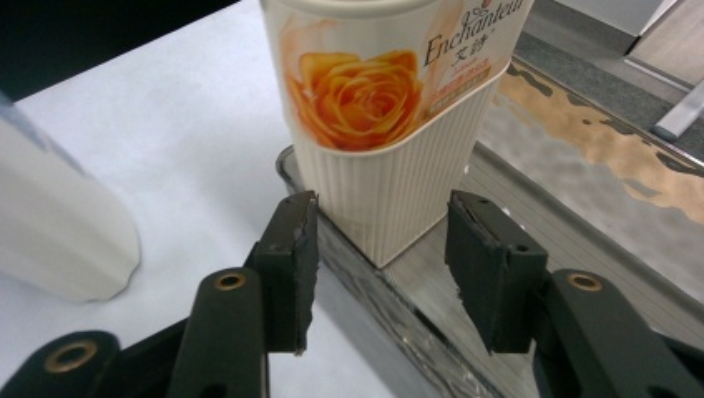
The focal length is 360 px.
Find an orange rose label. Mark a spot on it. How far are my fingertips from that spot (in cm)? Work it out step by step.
Where the fingertips would meet: at (379, 219), depth ≈ 11.2 cm
Orange rose label: at (356, 95), depth ≈ 9.9 cm
Forward = object depth − fingertip depth = 9.9 − 11.2 = -1.3 cm
Right of the fingertips ≈ -0.8 cm
Down from the fingertips ≈ -3.5 cm
Total distance = √(forward² + right² + down²) = √((-1.3)² + (-0.8)² + (-3.5)²) = 3.8 cm
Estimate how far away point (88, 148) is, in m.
0.279
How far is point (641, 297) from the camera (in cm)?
21.0
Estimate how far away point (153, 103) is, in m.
0.304
